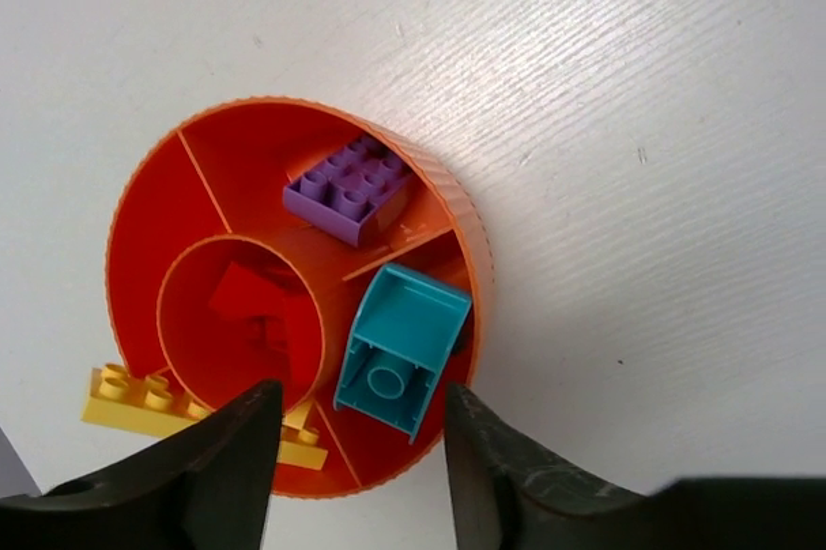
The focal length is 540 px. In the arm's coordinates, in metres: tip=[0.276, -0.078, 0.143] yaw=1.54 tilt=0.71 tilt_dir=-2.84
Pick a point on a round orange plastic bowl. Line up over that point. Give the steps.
Round orange plastic bowl: at (202, 221)
Spot straight below the gripper: (390, 362)
Offset right in the image ≈ -0.091 m
Offset up in the image ≈ 0.046 m
Image right, in the arm's axes = (cos(yaw), sin(yaw)) = (cos(1.54), sin(1.54)) = (0.031, 1.000)
Image up, in the arm's axes = (-sin(yaw), cos(yaw)) = (-1.000, 0.031)
Move = offset right * image right + offset up * image up = -0.091 * (0.031, 1.000) + 0.046 * (-1.000, 0.031) = (-0.049, -0.090) m
New position = tip + move = (0.276, -0.078) + (-0.049, -0.090) = (0.227, -0.168) m
Length of the move = sqrt((-0.049)^2 + (-0.090)^2) = 0.102 m
Lined up to begin with (within 0.02 m)? 0.102 >= 0.02, so no
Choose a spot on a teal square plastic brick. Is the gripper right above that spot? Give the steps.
Teal square plastic brick: at (410, 319)
Spot straight below the gripper: (390, 362)
Offset right in the image ≈ 0.007 m
Offset up in the image ≈ 0.015 m
Image right, in the arm's axes = (cos(yaw), sin(yaw)) = (cos(1.54), sin(1.54)) = (0.031, 1.000)
Image up, in the arm's axes = (-sin(yaw), cos(yaw)) = (-1.000, 0.031)
Move = offset right * image right + offset up * image up = 0.007 * (0.031, 1.000) + 0.015 * (-1.000, 0.031) = (-0.015, 0.007) m
New position = tip + move = (0.276, -0.078) + (-0.015, 0.007) = (0.261, -0.071) m
Length of the move = sqrt((-0.015)^2 + 0.007^2) = 0.017 m
Lined up (within 0.02 m)? 0.017 < 0.02, so yes
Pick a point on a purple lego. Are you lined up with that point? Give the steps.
Purple lego: at (353, 193)
Spot straight below the gripper: (390, 362)
Offset right in the image ≈ -0.019 m
Offset up in the image ≈ 0.055 m
Image right, in the arm's axes = (cos(yaw), sin(yaw)) = (cos(1.54), sin(1.54)) = (0.031, 1.000)
Image up, in the arm's axes = (-sin(yaw), cos(yaw)) = (-1.000, 0.031)
Move = offset right * image right + offset up * image up = -0.019 * (0.031, 1.000) + 0.055 * (-1.000, 0.031) = (-0.056, -0.017) m
New position = tip + move = (0.276, -0.078) + (-0.056, -0.017) = (0.220, -0.095) m
Length of the move = sqrt((-0.056)^2 + (-0.017)^2) = 0.059 m
Lined up (within 0.02 m)? 0.059 >= 0.02, so no
